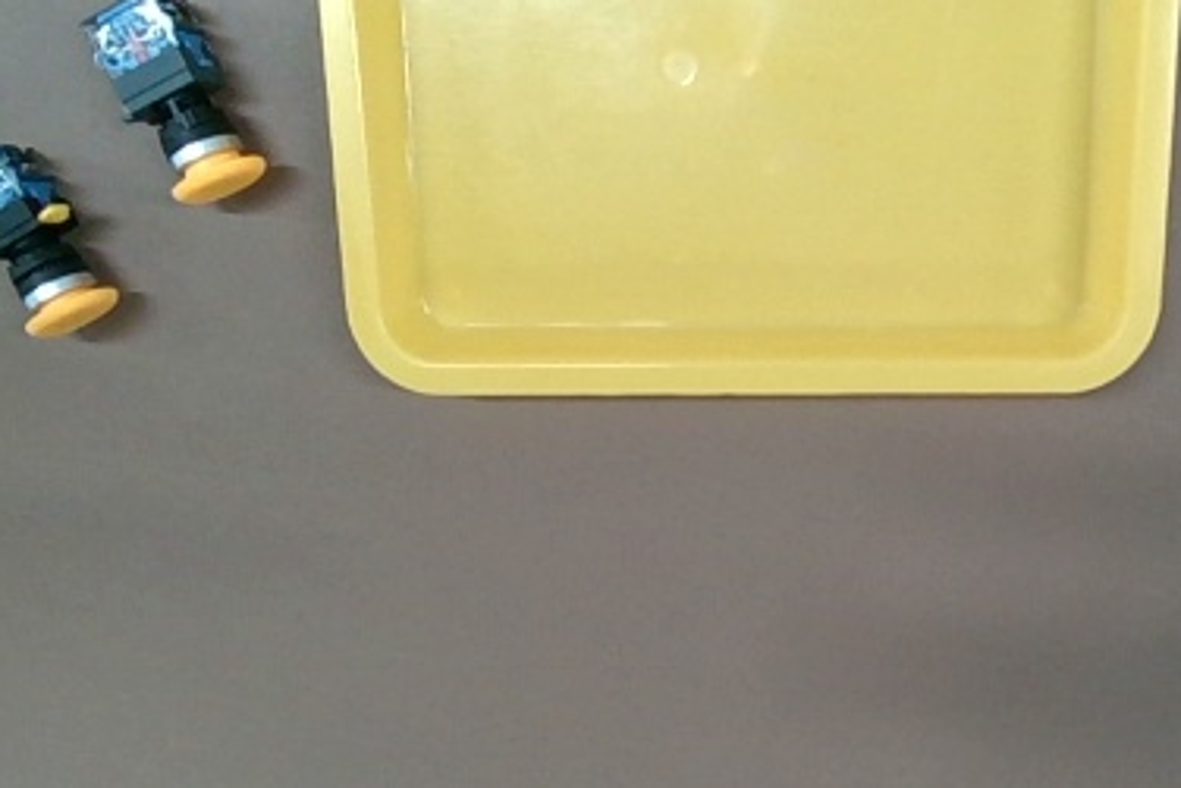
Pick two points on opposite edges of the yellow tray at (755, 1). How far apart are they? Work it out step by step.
Physical size ≈ 33.8 cm
Opposite edges: (326, 42), (1177, 37)
Size in the image = √((1177 - 326)² + (42 - 37)²) = 851 px
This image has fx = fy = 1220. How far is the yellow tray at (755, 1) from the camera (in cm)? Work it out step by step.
Depth = focal length · physical size / size in the image = 1220 · 33.8 / 851 = 48.5 cm
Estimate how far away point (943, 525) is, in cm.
54.1
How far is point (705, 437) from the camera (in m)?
0.54
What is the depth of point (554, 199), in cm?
51.6
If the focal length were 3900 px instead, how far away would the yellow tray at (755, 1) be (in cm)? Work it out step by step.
Depth = focal length · physical size / size in the image = 3900 · 33.8 / 851 = 154.9 cm
